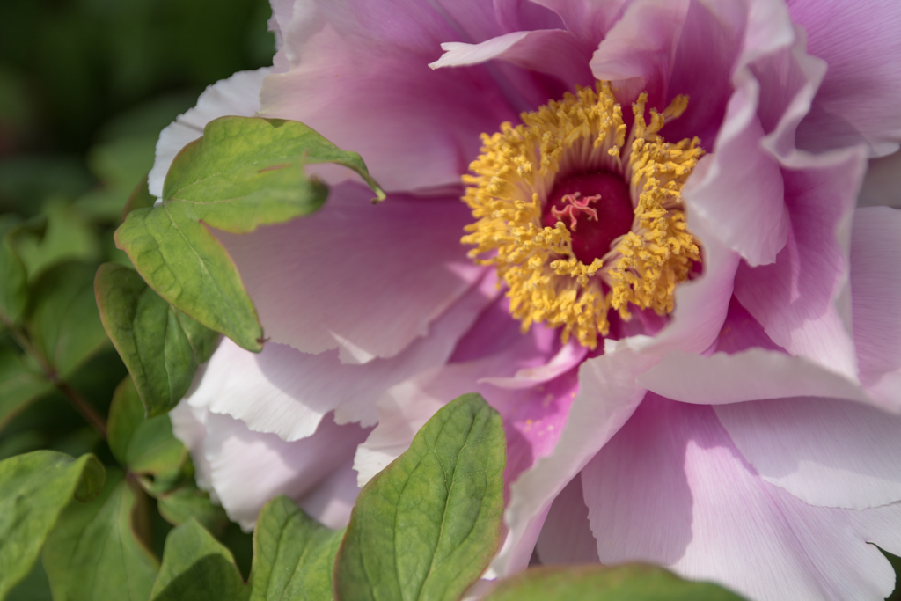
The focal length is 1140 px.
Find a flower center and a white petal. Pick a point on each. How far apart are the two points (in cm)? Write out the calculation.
Flower center: at (584, 212), depth ≈ 24.1 cm
White petal: at (201, 114), depth ≈ 23.0 cm
Offset across the image ≈ 8.0 cm
Depth offset = 24.1 - 23.0 = 1.1 cm
Distance = sqrt(offset across the image^2 + depth offset^2) = sqrt(8.0^2 + 1.1^2) = 8.1 cm
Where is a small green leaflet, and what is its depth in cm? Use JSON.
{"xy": [232, 203], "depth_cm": 19.7}
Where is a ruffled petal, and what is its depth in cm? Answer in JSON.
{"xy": [323, 376], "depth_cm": 24.1}
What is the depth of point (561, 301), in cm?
24.2
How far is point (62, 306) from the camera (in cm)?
25.1
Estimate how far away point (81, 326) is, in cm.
24.9
